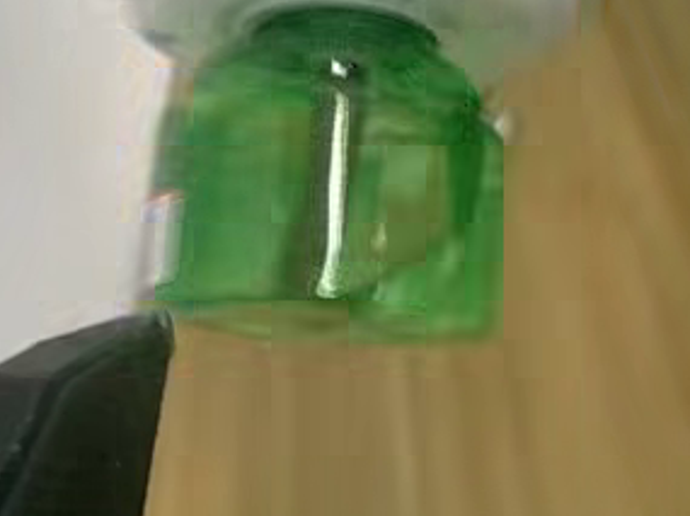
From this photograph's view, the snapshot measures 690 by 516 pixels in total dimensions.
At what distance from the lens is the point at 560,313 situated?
0.931 feet

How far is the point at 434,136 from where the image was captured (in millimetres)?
110

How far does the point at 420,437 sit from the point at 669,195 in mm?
109

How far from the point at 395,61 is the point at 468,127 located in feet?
0.04

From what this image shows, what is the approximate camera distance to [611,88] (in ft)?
1.09

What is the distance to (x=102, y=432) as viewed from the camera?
8.3cm

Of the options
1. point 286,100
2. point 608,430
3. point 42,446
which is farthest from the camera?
point 608,430

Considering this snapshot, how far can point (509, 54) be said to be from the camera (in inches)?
4.64

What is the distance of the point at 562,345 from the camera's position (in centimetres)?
27.7

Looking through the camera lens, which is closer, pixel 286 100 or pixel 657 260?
pixel 286 100

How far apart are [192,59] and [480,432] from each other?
178 millimetres

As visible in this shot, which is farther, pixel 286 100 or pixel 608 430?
pixel 608 430

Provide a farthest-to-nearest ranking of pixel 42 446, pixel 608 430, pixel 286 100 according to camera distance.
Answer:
pixel 608 430 → pixel 286 100 → pixel 42 446

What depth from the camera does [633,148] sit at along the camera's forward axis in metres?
0.31

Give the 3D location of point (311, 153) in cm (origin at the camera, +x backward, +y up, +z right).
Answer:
(-10.5, 1.1, -0.4)

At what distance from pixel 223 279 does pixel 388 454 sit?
18.3 cm

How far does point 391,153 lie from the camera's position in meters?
0.11

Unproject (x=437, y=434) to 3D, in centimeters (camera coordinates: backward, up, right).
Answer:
(-27.7, -5.1, 2.7)

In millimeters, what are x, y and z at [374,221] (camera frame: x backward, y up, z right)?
(-108, 4, 3)

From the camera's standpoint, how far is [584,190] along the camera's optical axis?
0.31 metres

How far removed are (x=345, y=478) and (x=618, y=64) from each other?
178 millimetres

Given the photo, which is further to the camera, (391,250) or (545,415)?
(545,415)
